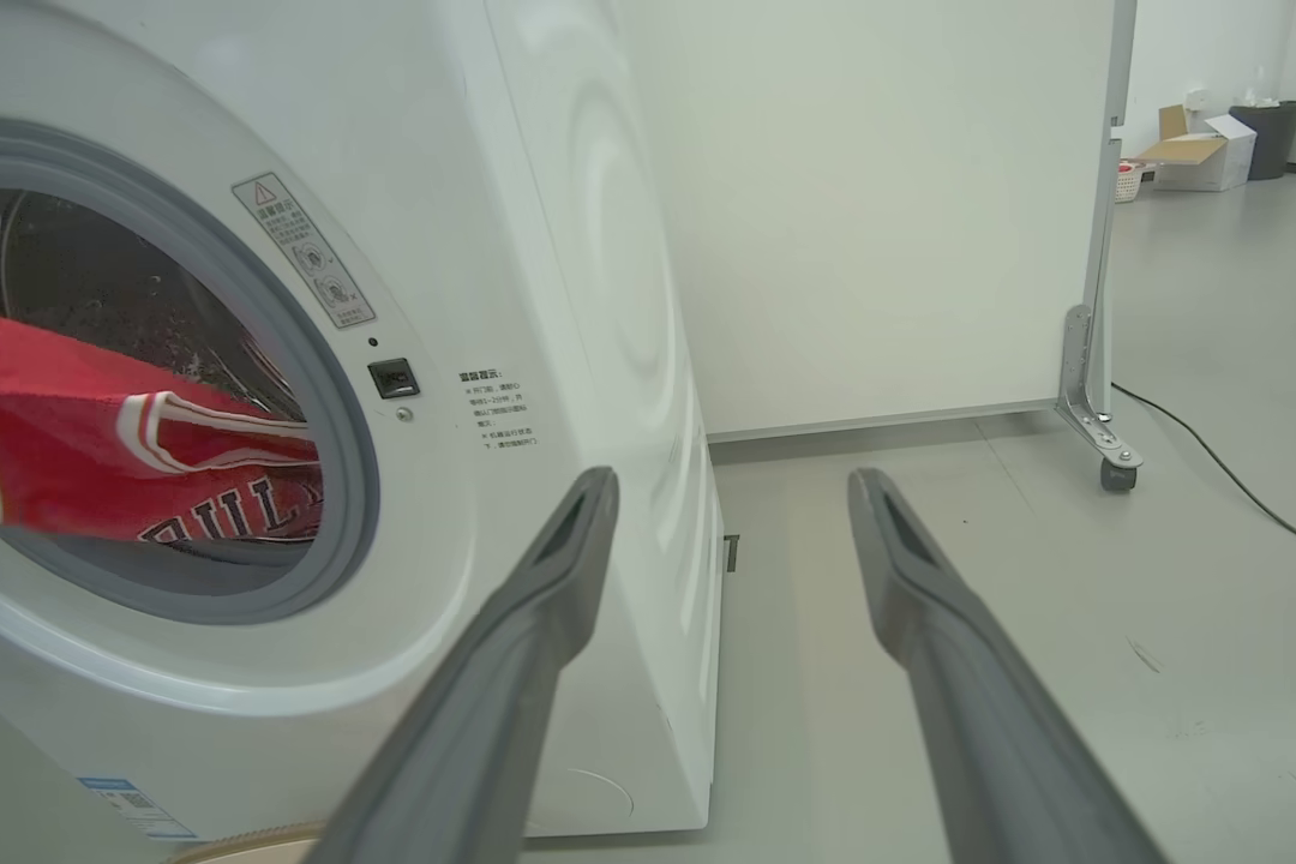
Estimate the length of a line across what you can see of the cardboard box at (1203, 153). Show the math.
Actual size ≈ 38.3 cm
Edge pixels: (1156, 145), (1249, 162)
Apparent size = √((1249 - 1156)² + (162 - 145)²) = 95 px
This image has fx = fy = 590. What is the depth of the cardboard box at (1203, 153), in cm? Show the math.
Depth = focal length · actual size / apparent size = 590 · 38.3 / 95 = 237.9 cm
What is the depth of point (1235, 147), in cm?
236.5
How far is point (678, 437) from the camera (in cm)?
58.2
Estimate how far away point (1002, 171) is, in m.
0.768
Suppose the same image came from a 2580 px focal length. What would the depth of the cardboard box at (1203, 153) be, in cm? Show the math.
Depth = focal length · actual size / apparent size = 2580 · 38.3 / 95 = 1040.1 cm
